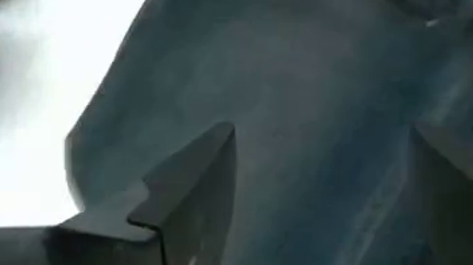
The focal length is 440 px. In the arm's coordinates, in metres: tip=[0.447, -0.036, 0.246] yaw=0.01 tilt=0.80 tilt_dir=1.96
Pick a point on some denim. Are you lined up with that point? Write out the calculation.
Denim: pixel (305, 94)
Where the gripper would land, going straight down: (410, 205)
Offset right in the image ~ -0.074 m
Offset up in the image ~ 0.087 m
Image right, in the arm's axes = (cos(yaw), sin(yaw)) = (cos(0.01), sin(0.01)) = (1.000, 0.010)
Image up, in the arm's axes = (-sin(yaw), cos(yaw)) = (-0.010, 1.000)
Move = offset right * image right + offset up * image up = -0.074 * (1.000, 0.010) + 0.087 * (-0.010, 1.000) = (-0.075, 0.086) m
Goal = tip + move = (0.447, -0.036) + (-0.075, 0.086) = (0.372, 0.050) m
Length of the move = sqrt((-0.075)**2 + 0.086**2) = 0.114 m
Lined up (within 0.02 m)? 0.114 >= 0.02, so no
